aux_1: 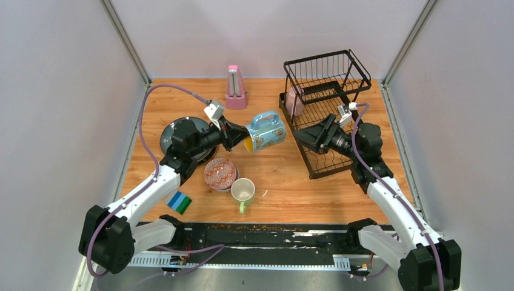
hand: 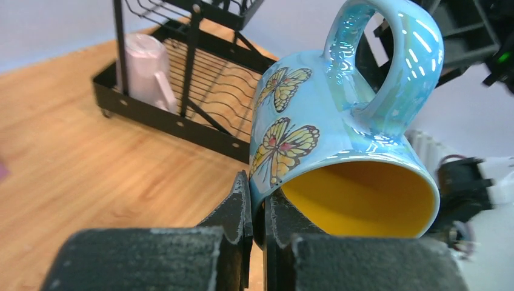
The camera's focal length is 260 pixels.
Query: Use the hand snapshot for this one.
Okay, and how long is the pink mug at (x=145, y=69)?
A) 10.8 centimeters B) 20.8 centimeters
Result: A)
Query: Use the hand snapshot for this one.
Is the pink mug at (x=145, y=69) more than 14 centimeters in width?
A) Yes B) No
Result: B)
